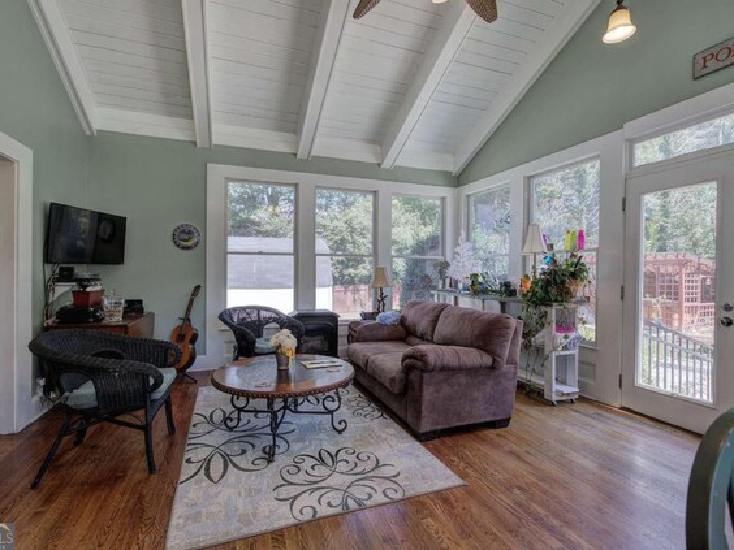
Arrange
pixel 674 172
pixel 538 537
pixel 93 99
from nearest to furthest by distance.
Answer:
1. pixel 538 537
2. pixel 674 172
3. pixel 93 99

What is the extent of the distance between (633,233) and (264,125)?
4.13 meters

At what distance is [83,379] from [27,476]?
2.02 ft

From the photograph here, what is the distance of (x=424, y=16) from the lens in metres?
3.65

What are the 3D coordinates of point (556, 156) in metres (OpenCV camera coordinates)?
(2.04, -1.28, 4.12)

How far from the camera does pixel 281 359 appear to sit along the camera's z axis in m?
2.77

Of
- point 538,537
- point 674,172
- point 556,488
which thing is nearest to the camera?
point 538,537

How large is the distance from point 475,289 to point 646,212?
180 cm

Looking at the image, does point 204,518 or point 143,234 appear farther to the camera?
point 143,234

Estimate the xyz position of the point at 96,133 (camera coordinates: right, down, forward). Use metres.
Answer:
(-3.02, -1.58, 4.00)

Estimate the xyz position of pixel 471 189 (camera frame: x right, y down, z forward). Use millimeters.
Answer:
(1496, -1241, 5437)

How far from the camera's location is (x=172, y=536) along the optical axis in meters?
1.72

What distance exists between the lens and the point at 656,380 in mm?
3292

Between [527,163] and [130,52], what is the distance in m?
4.41

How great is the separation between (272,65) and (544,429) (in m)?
4.31

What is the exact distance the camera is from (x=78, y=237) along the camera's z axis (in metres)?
3.47

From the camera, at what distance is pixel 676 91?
311 cm

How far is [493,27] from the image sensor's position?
154 inches

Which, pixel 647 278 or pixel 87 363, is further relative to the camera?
pixel 647 278

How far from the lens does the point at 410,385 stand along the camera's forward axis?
113 inches

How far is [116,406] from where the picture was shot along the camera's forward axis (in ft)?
7.24

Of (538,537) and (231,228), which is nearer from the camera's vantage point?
(538,537)

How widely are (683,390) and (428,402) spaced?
83.7 inches
